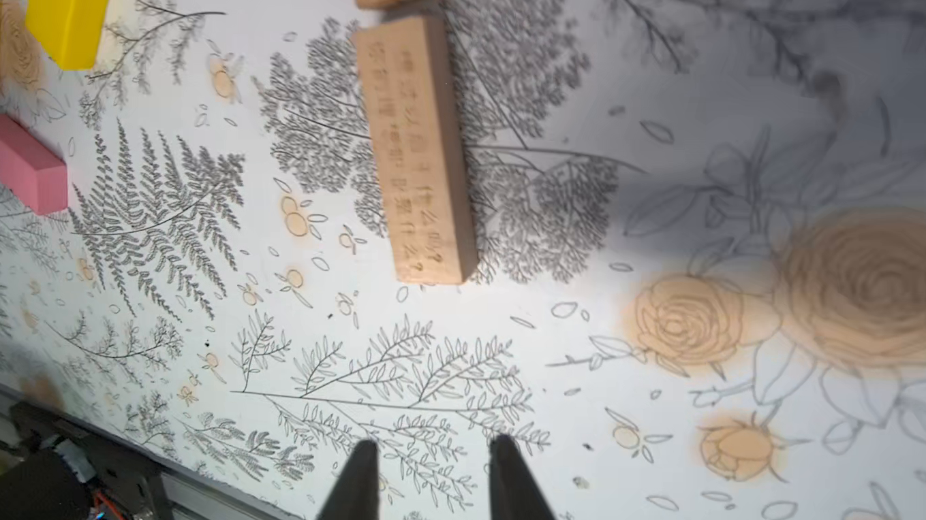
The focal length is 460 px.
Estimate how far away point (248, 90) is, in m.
0.179
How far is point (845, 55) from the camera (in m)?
0.099
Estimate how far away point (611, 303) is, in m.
0.137
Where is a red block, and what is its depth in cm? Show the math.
Location: (16, 158)
Edges: (2, 182), (38, 142)
Size in the image = √((38 - 2)² + (182 - 142)²) = 54 px
True size ≈ 3.1 cm
Distance from the camera = focal length · true size / size in the image = 460 · 3.1 / 54 = 26.4 cm
